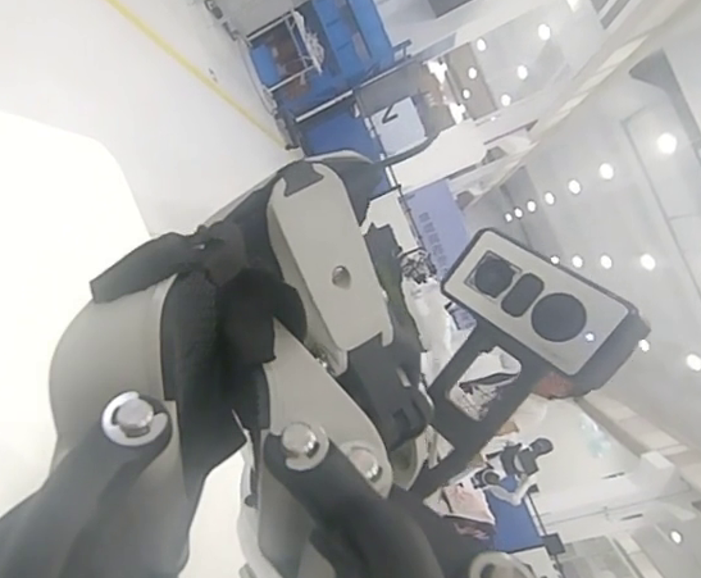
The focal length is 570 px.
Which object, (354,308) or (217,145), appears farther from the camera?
(217,145)

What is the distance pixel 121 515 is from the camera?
0.078 m

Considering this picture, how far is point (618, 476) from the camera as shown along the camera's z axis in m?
7.171

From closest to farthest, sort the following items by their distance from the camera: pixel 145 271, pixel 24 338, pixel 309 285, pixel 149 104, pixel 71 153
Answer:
pixel 145 271
pixel 309 285
pixel 24 338
pixel 71 153
pixel 149 104

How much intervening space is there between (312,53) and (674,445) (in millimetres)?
5813

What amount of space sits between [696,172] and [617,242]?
4.123 ft

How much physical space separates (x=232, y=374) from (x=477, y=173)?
7.490 metres

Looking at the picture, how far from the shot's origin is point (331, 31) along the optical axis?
5.742 m

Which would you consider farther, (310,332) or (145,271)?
(310,332)

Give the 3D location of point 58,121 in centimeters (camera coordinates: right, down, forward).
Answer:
(-110.3, -63.1, 195.8)

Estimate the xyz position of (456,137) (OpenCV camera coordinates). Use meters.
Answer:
(1.058, -1.664, 6.705)

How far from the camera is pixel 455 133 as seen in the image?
6.697 m

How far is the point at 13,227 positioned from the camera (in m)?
0.465

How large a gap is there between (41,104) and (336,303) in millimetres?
2160

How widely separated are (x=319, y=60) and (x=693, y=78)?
3.363m

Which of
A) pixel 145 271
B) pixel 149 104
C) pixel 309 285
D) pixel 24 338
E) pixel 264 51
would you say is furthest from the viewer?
pixel 264 51

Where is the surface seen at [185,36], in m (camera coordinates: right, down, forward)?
(-1.259, -1.874, 4.080)

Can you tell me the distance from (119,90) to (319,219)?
9.550ft

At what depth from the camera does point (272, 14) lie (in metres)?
5.465

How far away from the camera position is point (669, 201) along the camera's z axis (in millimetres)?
6752

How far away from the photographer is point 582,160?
24.309 ft

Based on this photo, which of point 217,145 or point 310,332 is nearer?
point 310,332

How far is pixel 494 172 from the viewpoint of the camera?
290.38 inches
